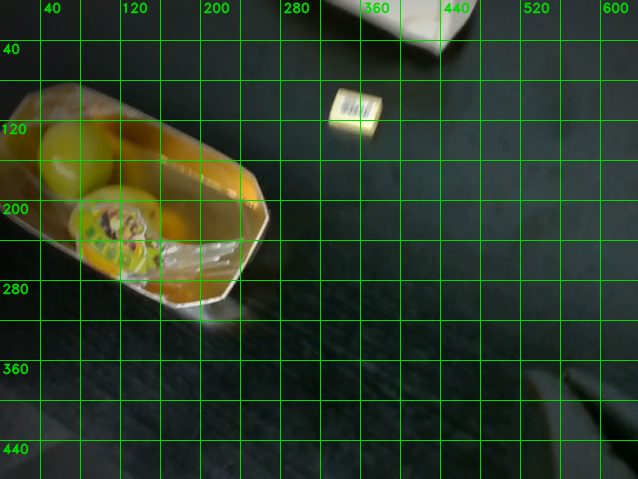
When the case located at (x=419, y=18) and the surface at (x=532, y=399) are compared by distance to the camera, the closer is the surface at (x=532, y=399).
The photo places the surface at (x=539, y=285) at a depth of 39.0 centimeters.
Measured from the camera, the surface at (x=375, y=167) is 42.7 centimeters away.
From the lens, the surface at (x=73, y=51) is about 48.5 centimeters away.
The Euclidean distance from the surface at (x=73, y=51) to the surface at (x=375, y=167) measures 26.1 centimeters.
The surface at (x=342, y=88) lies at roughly 44.9 centimeters from the camera.
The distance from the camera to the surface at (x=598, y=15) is 44.6 centimeters.
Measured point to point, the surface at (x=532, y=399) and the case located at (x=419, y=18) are 37.7 centimeters apart.
